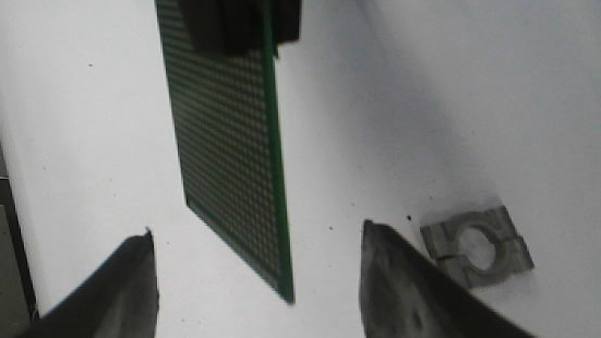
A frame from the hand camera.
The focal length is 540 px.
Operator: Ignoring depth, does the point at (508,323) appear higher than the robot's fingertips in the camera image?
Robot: no
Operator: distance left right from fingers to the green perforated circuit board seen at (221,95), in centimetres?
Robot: left: 1.0
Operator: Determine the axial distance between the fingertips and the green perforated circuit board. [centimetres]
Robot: 2.5
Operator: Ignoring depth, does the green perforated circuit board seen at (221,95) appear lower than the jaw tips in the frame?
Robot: no
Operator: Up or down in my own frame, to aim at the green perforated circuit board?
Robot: up
